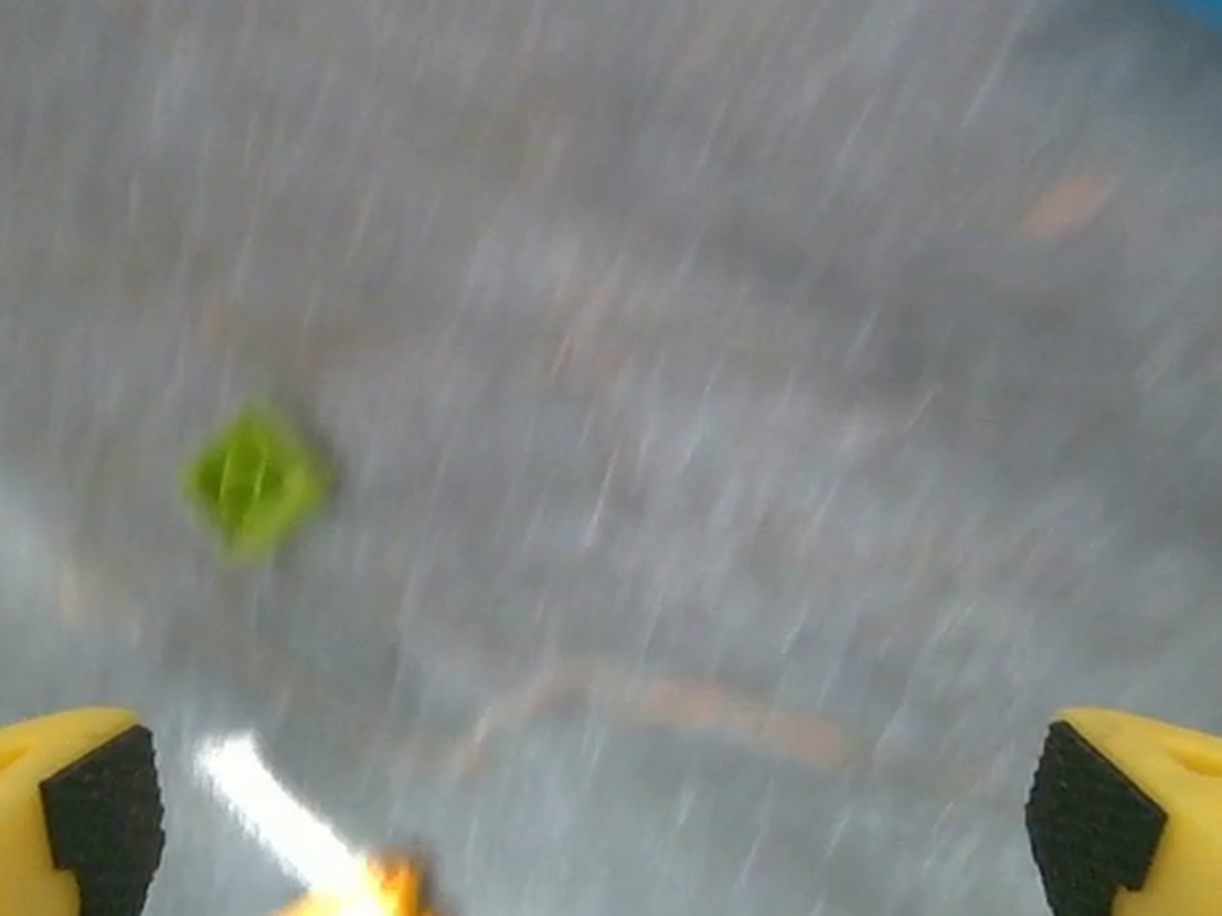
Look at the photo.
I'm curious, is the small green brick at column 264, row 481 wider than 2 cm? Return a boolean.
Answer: true
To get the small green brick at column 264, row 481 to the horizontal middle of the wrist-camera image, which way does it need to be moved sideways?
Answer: right
